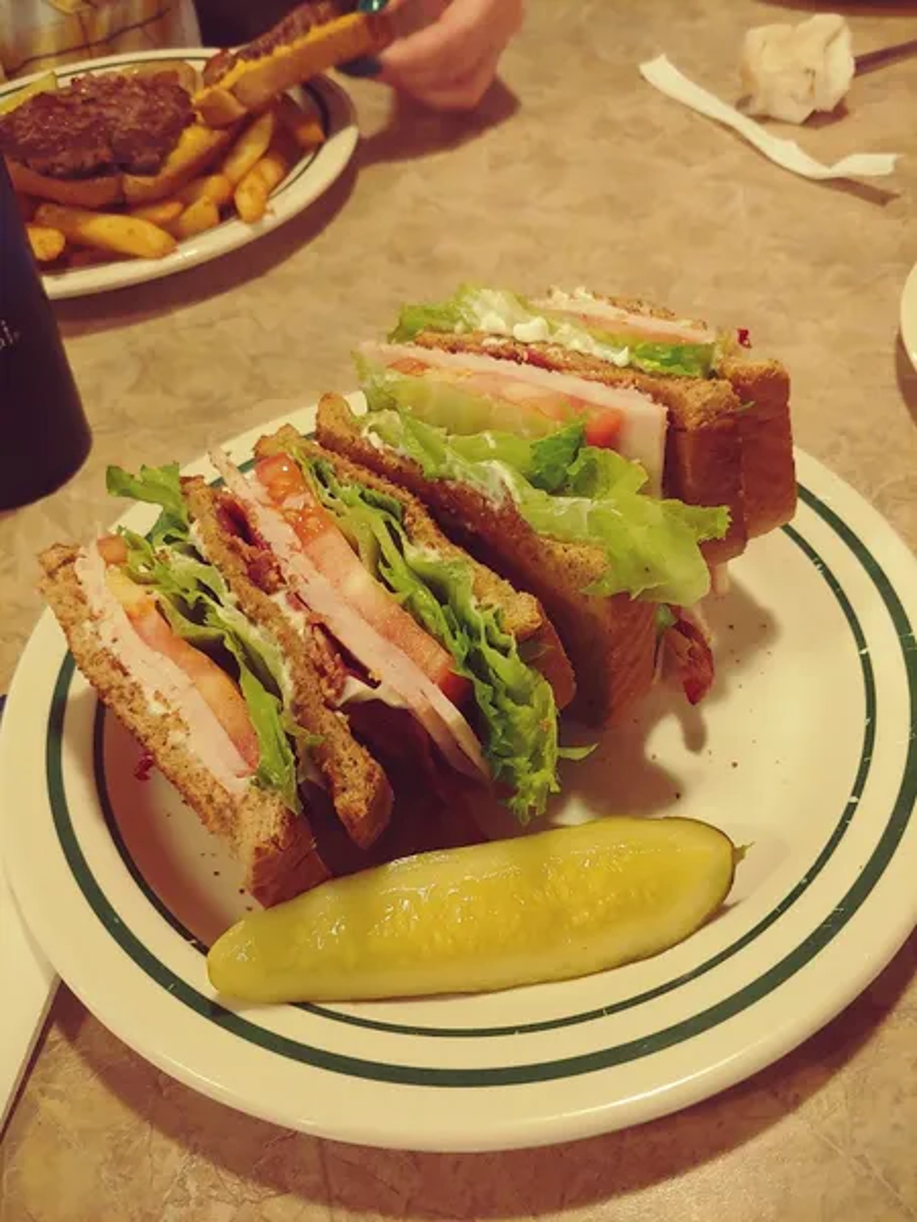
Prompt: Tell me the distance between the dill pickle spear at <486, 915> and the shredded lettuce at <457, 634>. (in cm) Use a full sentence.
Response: The estimated distance from the shredded lettuce at <457, 634> to the dill pickle spear at <486, 915> is 7.1 centimetres.

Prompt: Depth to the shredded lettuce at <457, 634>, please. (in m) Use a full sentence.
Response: The shredded lettuce at <457, 634> appears at a camera distance of 0.421 metres.

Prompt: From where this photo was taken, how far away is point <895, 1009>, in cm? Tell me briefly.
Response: Point <895, 1009> sits 39.2 centimetres from the camera.

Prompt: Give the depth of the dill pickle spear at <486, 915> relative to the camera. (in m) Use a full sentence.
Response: The camera sees the dill pickle spear at <486, 915> at a depth of 0.386 metres.

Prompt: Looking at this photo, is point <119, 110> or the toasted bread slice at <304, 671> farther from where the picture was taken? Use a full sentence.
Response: Of point <119, 110> and the toasted bread slice at <304, 671>, the more distant from the viewpoint is point <119, 110>.

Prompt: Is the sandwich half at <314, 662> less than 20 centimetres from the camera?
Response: No.

